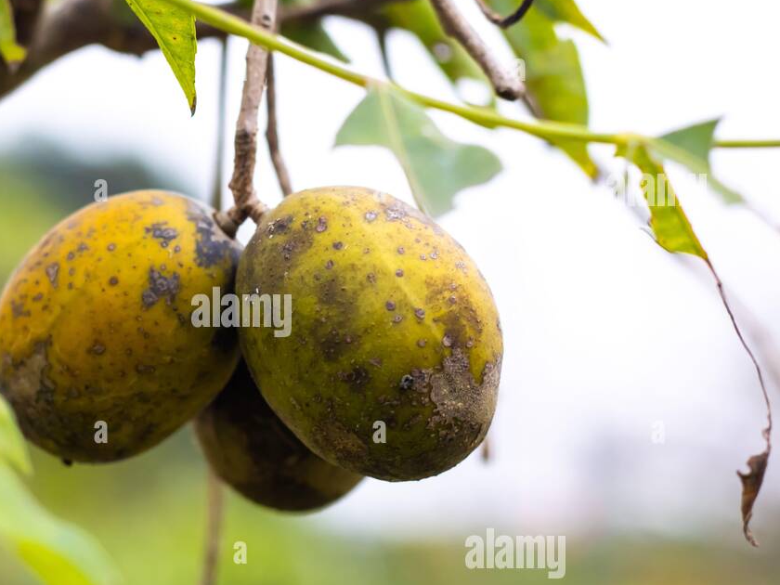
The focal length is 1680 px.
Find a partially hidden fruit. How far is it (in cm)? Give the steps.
Position in the image: (372, 333)
Edges: (297, 193), (447, 469)
Size in pixels = sqrt((447 - 297)^2 + (469 - 193)^2) = 314 px
Physical size ≈ 6.1 cm
Depth = focal length * physical size / size in pixels = 1680 * 6.1 / 314 = 32.6 cm
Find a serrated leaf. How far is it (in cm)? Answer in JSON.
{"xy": [75, 577], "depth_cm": 34.3}
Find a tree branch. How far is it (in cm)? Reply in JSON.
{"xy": [43, 52], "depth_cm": 44.7}
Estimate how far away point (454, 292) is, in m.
0.327
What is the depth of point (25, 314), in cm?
36.3
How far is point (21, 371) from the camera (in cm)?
36.5
